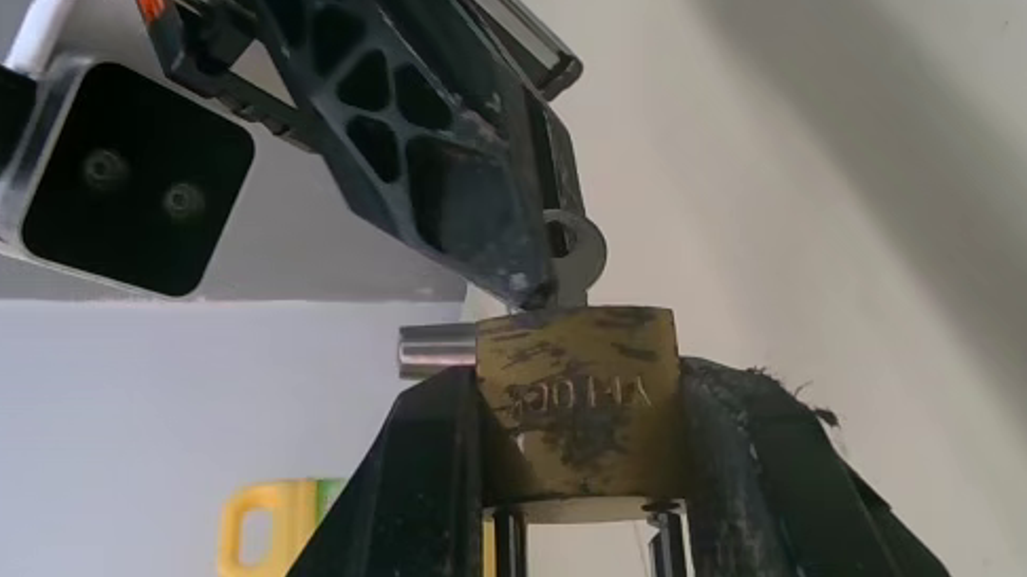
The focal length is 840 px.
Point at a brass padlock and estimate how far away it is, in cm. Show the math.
Pixel: (582, 387)
Opposite edges: (497, 534), (680, 523)
Span in the image = √((680 - 497)² + (534 - 523)²) = 183 px
Physical span ≈ 2.1 cm
Distance from the camera = focal length × physical span / span in the image = 840 × 2.1 / 183 = 9.6 cm
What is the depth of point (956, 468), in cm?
16.7
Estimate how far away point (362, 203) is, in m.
0.11
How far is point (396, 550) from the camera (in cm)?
6.6
